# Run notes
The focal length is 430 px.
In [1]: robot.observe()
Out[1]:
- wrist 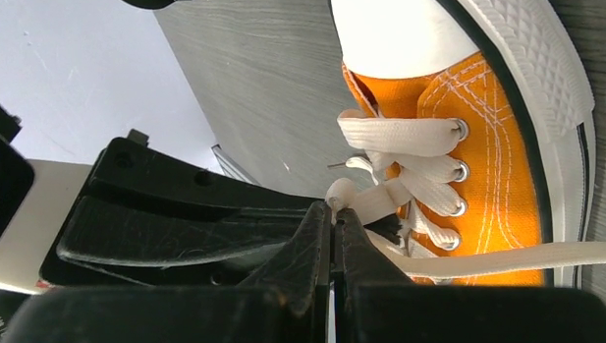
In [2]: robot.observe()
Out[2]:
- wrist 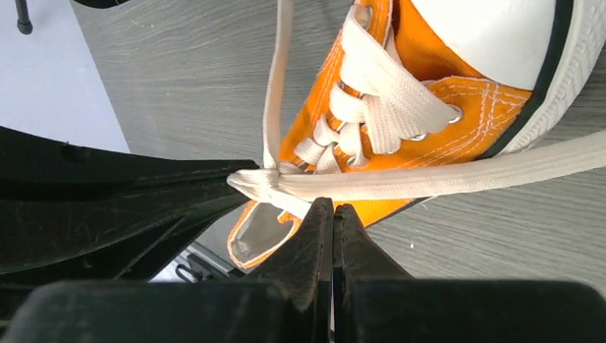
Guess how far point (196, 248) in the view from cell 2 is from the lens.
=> The camera sees point (196, 248) in the view from cell 2 at a depth of 63.0 cm.
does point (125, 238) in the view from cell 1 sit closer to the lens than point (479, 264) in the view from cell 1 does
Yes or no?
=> No
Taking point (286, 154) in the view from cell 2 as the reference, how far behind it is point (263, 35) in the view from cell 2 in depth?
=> Point (263, 35) in the view from cell 2 is farther from the camera than point (286, 154) in the view from cell 2 by 8.4 cm.
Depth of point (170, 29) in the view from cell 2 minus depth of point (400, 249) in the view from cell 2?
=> The front-to-back separation from point (400, 249) in the view from cell 2 back to point (170, 29) in the view from cell 2 is 13.7 cm.
